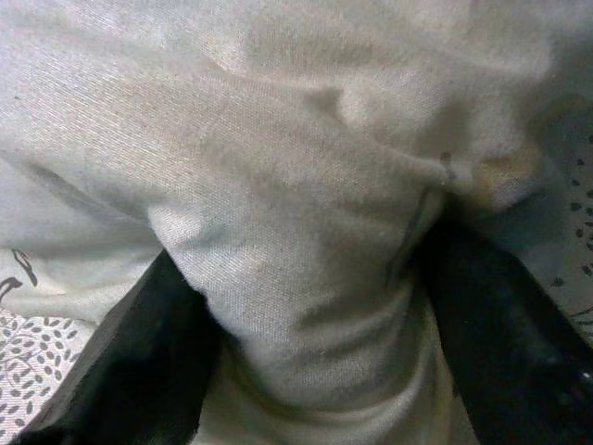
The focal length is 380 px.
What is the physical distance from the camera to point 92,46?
0.065 m

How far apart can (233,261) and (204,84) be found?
1.15 inches

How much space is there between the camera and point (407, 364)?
79 mm

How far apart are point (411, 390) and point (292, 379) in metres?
0.027

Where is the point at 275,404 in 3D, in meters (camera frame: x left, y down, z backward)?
(0.005, 0.038, -0.078)

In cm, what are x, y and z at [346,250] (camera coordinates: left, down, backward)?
(-0.8, 0.5, -6.3)

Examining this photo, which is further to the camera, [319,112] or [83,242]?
[83,242]

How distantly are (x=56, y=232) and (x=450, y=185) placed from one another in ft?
0.296

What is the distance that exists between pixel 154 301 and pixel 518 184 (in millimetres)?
71

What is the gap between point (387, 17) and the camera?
64 millimetres

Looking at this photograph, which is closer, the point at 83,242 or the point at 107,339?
the point at 107,339

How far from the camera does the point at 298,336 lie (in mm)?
66

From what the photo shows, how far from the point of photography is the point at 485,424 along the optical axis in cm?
6.9

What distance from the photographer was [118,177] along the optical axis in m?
0.060

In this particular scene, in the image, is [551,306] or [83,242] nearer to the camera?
[551,306]

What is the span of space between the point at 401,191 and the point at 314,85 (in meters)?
0.023

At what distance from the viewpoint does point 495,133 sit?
0.068 metres

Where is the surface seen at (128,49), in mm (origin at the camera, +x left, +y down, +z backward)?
(29, -29, -64)

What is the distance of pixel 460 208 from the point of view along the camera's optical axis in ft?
0.253

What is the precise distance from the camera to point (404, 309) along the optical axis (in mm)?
76
